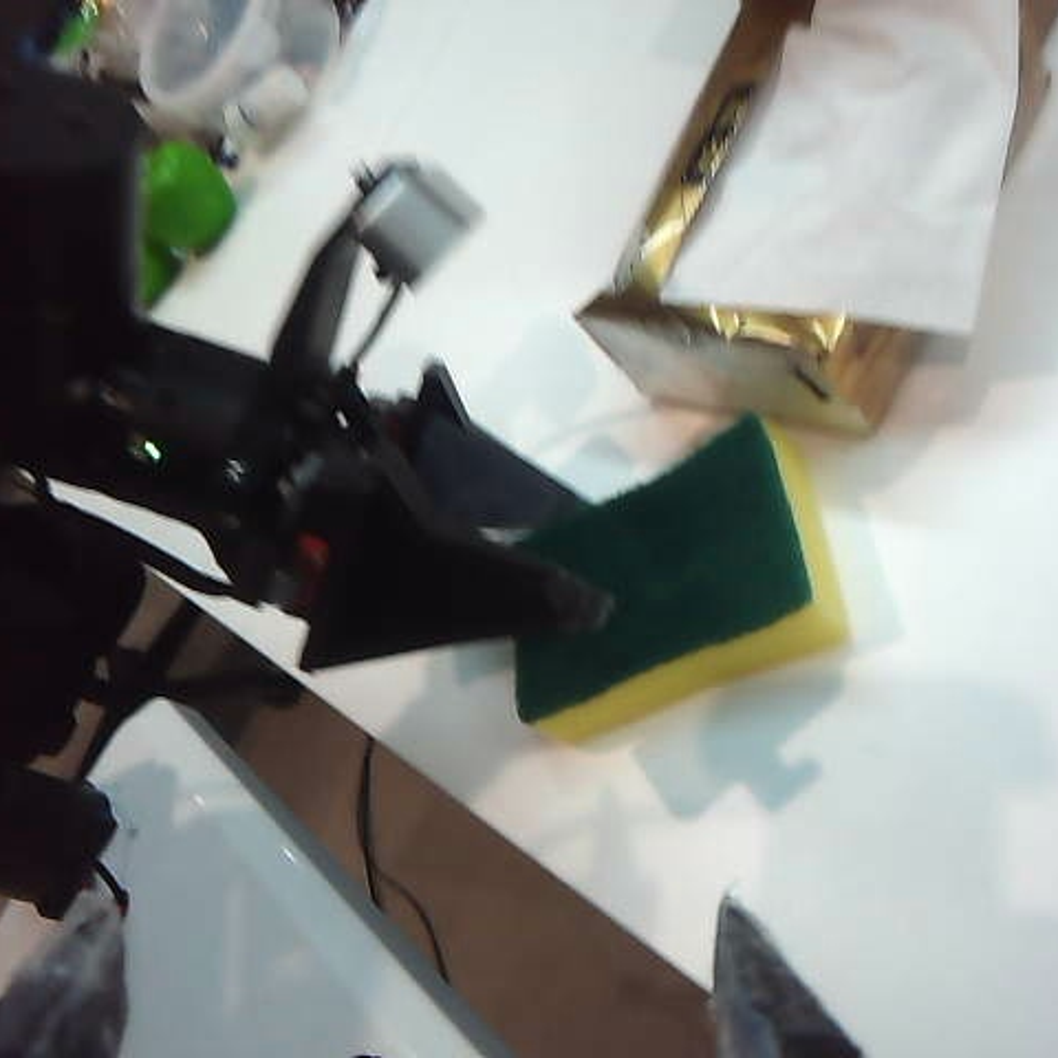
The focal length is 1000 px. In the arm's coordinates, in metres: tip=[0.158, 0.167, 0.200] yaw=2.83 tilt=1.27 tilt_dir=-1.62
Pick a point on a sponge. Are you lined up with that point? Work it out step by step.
Sponge: pixel (713, 560)
Going straight down, the gripper lands: below the picture
Offset right in the picture ~ -0.044 m
Offset up in the picture ~ 0.139 m
Picture right, in the arm's axes = (cos(yaw), sin(yaw)) = (cos(2.83), sin(2.83)) = (-0.952, 0.307)
Picture up, in the arm's axes = (-sin(yaw), cos(yaw)) = (-0.307, -0.952)
Move = offset right * picture right + offset up * picture up = -0.044 * (-0.952, 0.307) + 0.139 * (-0.307, -0.952) = (-0.001, -0.146) m
New position = tip + move = (0.158, 0.167) + (-0.001, -0.146) = (0.157, 0.021) m
Length of the move = sqrt((-0.001)**2 + (-0.146)**2) = 0.146 m
Lined up (within 0.02 m)? 0.146 >= 0.02, so no
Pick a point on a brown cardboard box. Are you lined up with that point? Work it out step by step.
Brown cardboard box: pixel (829, 369)
Going straight down, the gripper lands: below the picture
Offset right in the picture ~ 0.005 m
Offset up in the picture ~ 0.177 m
Picture right, in the arm's axes = (cos(yaw), sin(yaw)) = (cos(2.83), sin(2.83)) = (-0.952, 0.307)
Picture up, in the arm's axes = (-sin(yaw), cos(yaw)) = (-0.307, -0.952)
Move = offset right * picture right + offset up * picture up = 0.005 * (-0.952, 0.307) + 0.177 * (-0.307, -0.952) = (-0.059, -0.167) m
New position = tip + move = (0.158, 0.167) + (-0.059, -0.167) = (0.099, 0.000) m
Length of the move = sqrt((-0.059)**2 + (-0.167)**2) = 0.177 m
Lined up (within 0.02 m)? 0.177 >= 0.02, so no
